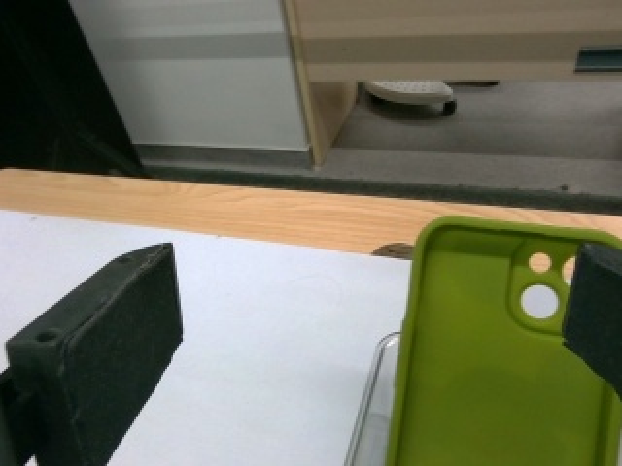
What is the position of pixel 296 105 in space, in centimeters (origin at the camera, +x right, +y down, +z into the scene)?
(-4.7, -42.9, 142.6)

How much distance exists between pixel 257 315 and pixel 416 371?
0.480 feet

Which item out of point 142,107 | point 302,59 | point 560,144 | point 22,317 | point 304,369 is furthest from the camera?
point 142,107

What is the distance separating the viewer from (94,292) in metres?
0.073

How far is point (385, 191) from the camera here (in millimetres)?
1418

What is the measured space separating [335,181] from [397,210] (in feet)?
3.762

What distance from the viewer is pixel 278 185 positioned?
1549 mm

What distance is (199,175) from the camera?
67.84 inches

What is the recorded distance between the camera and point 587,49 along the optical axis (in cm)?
104.5

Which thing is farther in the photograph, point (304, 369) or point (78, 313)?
point (304, 369)

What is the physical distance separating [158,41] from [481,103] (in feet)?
4.257

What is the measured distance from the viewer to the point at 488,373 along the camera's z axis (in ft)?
0.506

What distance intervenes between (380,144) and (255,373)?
4.932 feet

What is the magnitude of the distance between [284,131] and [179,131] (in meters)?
0.442

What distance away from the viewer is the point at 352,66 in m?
1.300

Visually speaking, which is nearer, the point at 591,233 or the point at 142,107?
the point at 591,233

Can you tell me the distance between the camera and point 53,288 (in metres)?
0.343

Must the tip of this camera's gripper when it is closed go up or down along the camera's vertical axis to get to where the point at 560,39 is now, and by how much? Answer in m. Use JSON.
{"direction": "up", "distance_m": 0.507}

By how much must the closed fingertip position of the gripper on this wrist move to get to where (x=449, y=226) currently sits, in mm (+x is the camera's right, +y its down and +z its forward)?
(38, -9, 47)

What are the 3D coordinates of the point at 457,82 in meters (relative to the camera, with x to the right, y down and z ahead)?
(0.689, -0.705, 1.935)

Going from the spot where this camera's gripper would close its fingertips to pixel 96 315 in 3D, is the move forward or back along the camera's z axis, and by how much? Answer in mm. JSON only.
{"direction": "back", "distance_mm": 45}

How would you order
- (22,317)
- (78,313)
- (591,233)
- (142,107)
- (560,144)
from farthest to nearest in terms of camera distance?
(142,107) → (560,144) → (22,317) → (591,233) → (78,313)

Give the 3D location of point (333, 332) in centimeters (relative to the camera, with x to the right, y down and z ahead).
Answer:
(1.4, 6.3, 26.5)

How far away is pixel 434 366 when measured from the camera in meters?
0.160

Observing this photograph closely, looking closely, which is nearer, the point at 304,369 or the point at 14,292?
the point at 304,369

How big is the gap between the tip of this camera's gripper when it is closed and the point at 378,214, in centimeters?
27.3

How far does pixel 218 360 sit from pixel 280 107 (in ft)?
4.219
